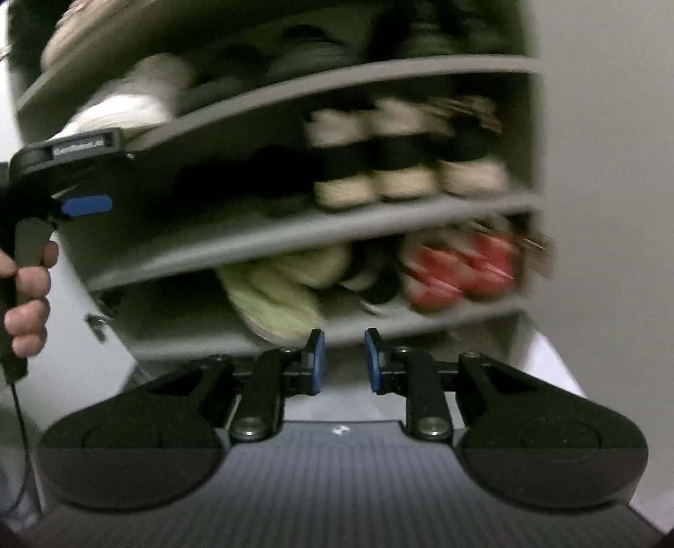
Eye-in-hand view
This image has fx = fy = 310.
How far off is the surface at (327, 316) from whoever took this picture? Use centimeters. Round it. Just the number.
51
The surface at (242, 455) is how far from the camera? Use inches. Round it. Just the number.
2
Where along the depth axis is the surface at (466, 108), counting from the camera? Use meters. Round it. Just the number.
0.37
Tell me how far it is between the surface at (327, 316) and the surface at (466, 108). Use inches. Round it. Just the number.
15
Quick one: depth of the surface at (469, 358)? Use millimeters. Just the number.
90
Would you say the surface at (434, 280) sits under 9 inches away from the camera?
No
